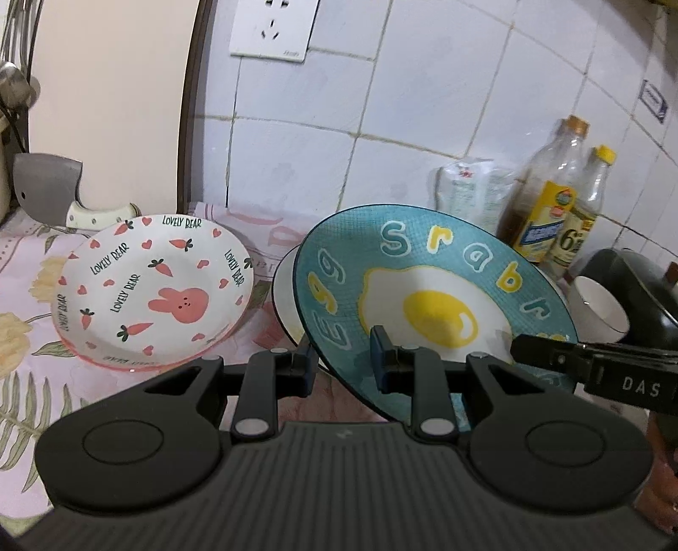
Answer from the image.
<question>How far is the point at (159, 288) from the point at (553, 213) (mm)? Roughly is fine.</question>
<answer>500 millimeters</answer>
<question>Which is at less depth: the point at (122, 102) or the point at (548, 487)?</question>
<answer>the point at (548, 487)</answer>
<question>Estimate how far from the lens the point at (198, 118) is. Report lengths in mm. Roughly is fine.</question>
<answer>331 millimeters</answer>
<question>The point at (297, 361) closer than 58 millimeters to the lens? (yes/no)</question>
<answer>no</answer>
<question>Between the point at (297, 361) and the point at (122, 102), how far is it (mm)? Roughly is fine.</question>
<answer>355 millimeters</answer>
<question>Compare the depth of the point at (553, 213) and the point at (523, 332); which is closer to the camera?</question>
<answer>the point at (523, 332)</answer>
